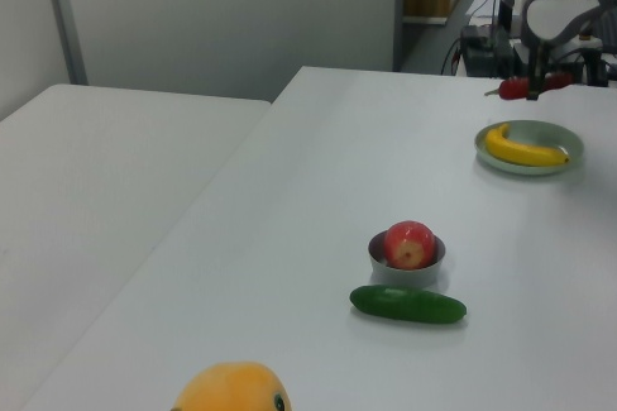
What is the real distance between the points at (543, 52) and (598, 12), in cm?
26.3
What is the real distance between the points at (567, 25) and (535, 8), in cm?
5.8
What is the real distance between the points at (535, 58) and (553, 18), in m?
0.227
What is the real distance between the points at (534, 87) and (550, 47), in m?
0.087
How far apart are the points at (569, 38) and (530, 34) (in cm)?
18.2
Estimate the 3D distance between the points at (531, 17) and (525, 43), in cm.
19.3
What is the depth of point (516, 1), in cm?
136.7
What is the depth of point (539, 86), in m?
1.452
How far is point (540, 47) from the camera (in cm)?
139.1
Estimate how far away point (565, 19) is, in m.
1.181
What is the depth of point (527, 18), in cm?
123.3
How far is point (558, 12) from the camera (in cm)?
118.1
